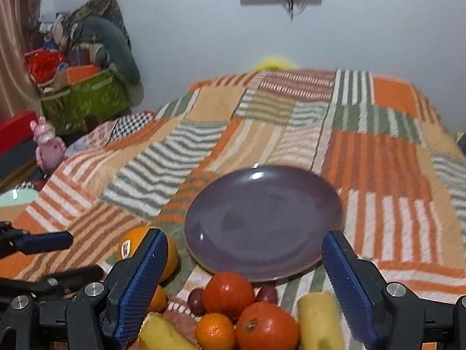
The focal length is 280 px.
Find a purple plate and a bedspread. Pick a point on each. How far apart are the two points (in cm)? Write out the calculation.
Purple plate: at (259, 222), depth ≈ 33.6 cm
Bedspread: at (420, 212), depth ≈ 30.0 cm
Difference in the image plane ≈ 20.9 cm
Depth difference = 33.6 − 30.0 = 3.6 cm
Distance = √(difference in the image plane² + depth difference²) = √(20.9² + 3.6²) = 21.2 cm
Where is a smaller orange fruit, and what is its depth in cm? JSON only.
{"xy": [215, 339], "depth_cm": 18.8}
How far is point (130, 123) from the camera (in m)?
1.00
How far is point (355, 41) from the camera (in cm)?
118.5
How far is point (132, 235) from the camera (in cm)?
27.3
